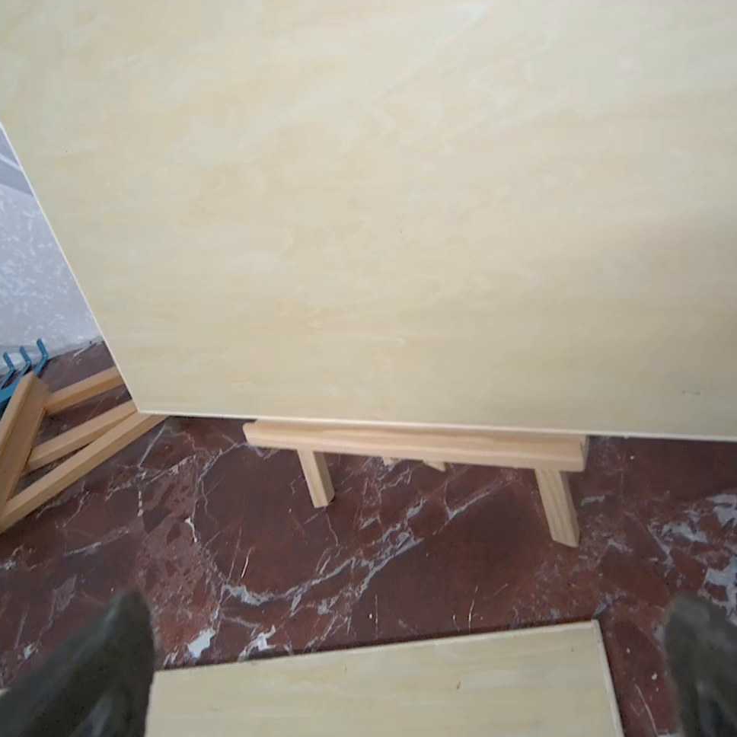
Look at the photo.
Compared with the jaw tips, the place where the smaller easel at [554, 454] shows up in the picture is higher.
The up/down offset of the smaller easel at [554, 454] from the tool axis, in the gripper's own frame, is 8.3 centimeters down.
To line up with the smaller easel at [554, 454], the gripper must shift right.
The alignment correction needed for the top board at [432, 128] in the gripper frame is 1.1 centimeters to the right and 5.7 centimeters up.
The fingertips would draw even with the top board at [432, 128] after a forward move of 17.6 centimeters.
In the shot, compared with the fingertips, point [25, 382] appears higher.
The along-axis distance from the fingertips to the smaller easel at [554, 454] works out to 14.0 centimeters.
